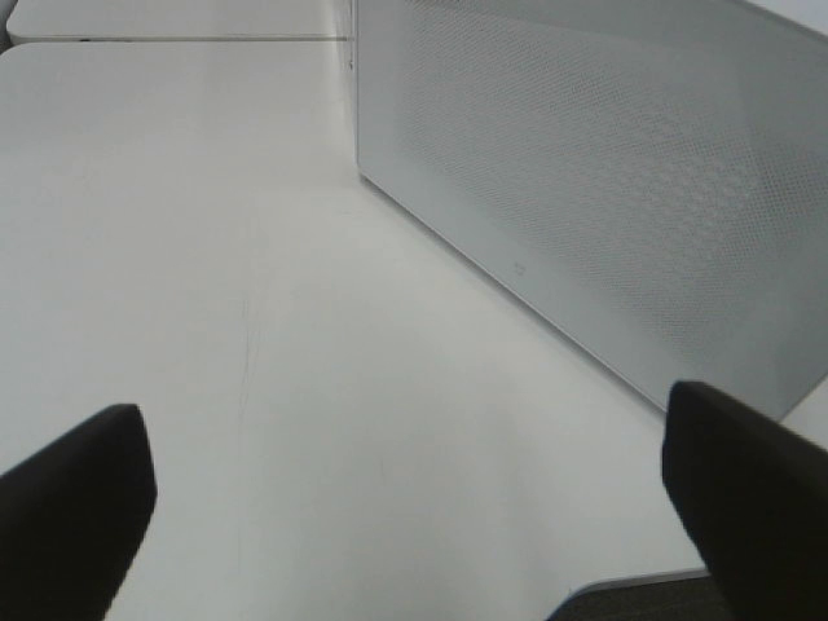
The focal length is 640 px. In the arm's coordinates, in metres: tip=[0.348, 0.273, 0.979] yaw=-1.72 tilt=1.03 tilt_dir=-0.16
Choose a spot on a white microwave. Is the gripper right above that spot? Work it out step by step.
White microwave: at (619, 154)
Spot straight below the gripper: below the picture
Gap right in the picture: about 0.111 m
Gap up in the picture: about 0.204 m
Picture right, in the arm's axes = (cos(yaw), sin(yaw)) = (cos(-1.72), sin(-1.72)) = (-0.149, -0.989)
Picture up, in the arm's axes = (-sin(yaw), cos(yaw)) = (0.989, -0.149)
Move = gap right * picture right + gap up * picture up = 0.111 * (-0.149, -0.989) + 0.204 * (0.989, -0.149) = (0.185, -0.140) m
Goal = tip + move = (0.348, 0.273) + (0.185, -0.140) = (0.533, 0.133) m
Distance to move = sqrt(0.185^2 + (-0.140)^2) = 0.232 m
Lined up (within 0.02 m)? 0.232 >= 0.02, so no
